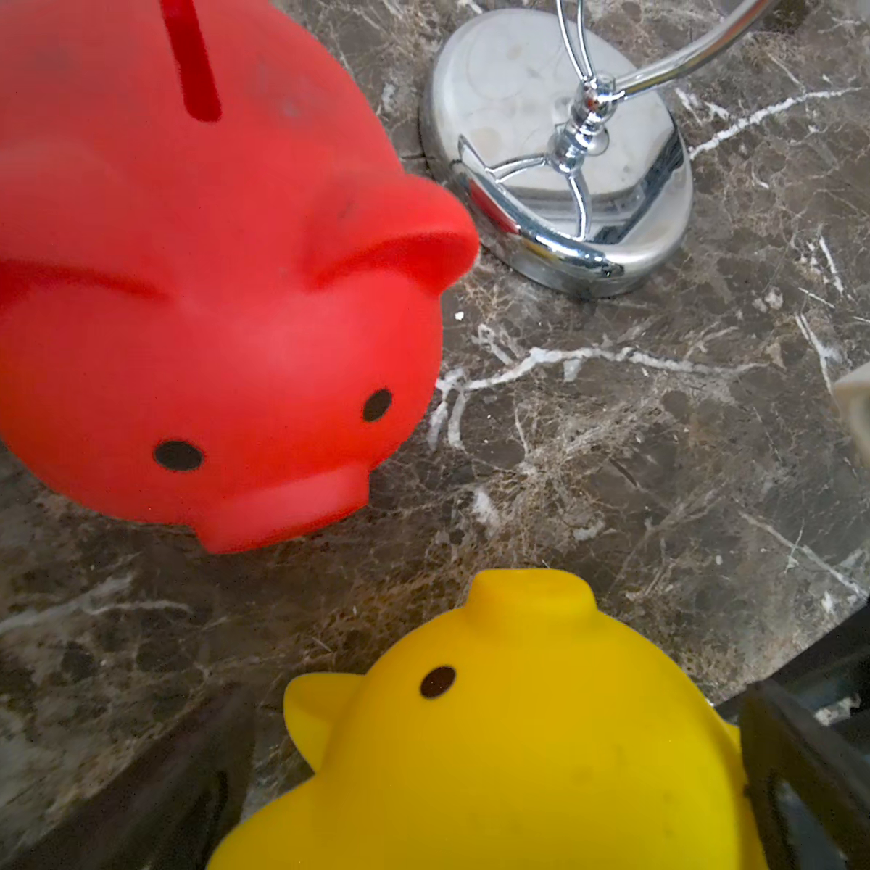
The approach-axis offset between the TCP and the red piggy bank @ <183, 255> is 1.6 centimetres.
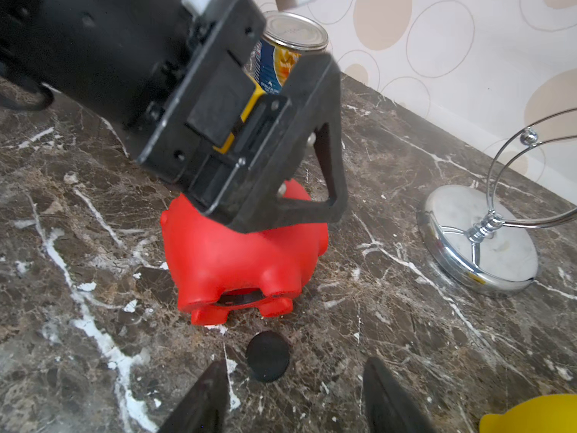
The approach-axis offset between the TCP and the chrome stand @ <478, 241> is 20.1 centimetres.
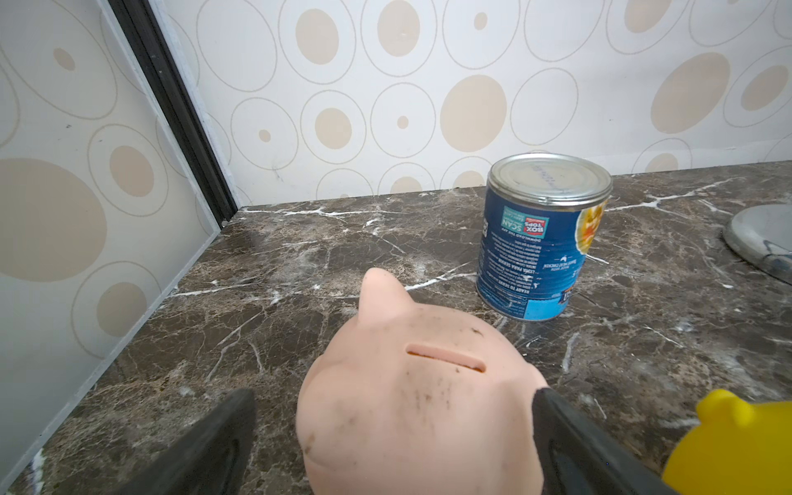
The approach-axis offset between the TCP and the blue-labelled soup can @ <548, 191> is 12.6 centimetres.
